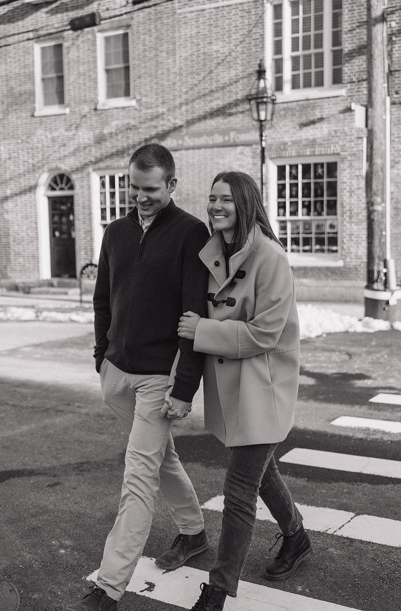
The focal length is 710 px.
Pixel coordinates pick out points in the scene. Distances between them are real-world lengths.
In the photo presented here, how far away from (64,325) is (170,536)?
31.3 feet

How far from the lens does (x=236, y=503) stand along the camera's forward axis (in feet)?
10.1

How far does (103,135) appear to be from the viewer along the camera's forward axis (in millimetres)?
18672

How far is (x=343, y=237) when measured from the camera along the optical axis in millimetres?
15648

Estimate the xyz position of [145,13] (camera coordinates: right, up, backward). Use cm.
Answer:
(-136, 725, -1764)

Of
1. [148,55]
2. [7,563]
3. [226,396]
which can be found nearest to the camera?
[226,396]

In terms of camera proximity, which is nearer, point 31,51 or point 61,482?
point 61,482

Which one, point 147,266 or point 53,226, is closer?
point 147,266

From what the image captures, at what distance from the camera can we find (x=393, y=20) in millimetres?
14523

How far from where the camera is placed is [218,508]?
14.8ft

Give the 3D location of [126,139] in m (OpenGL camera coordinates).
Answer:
(-1.92, 4.29, -18.38)

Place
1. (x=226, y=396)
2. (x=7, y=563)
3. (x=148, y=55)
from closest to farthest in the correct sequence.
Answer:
1. (x=226, y=396)
2. (x=7, y=563)
3. (x=148, y=55)

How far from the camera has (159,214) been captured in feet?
11.1

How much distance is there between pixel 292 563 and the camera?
3584mm

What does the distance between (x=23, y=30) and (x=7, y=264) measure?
21.6ft

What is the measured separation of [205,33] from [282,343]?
595 inches

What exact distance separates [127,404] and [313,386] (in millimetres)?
4829

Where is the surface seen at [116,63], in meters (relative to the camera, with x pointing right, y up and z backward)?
(-2.19, 6.33, -18.53)

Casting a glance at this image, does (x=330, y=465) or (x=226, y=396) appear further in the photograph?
(x=330, y=465)

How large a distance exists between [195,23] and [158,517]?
48.8 ft

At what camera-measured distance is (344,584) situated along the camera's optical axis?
11.3ft

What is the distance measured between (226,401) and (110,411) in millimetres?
4127

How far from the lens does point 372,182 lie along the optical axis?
1228 centimetres
